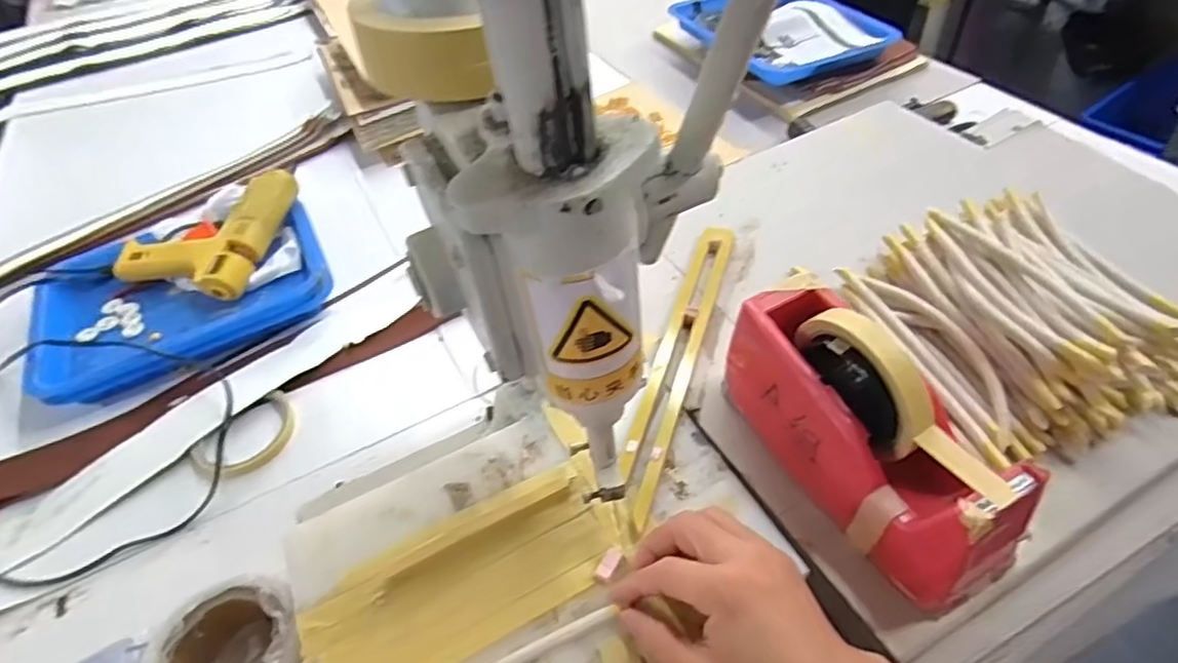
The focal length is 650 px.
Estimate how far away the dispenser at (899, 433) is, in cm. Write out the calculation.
Edges: (737, 318), (1014, 560)
Actual size: about 23.0 cm
Size in the image = sqrt((1014 - 737)^2 + (560 - 318)^2) = 368 px
Distance = focal length * actual size / size in the image = 650 * 23.0 / 368 = 40.6 cm
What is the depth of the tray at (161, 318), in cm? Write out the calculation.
Edges: (24, 371), (319, 241)
Actual size: about 34.6 cm
Size in the image = sqrt((319 - 24)^2 + (371 - 241)^2) = 322 px
Distance = focal length * actual size / size in the image = 650 * 34.6 / 322 = 69.8 cm
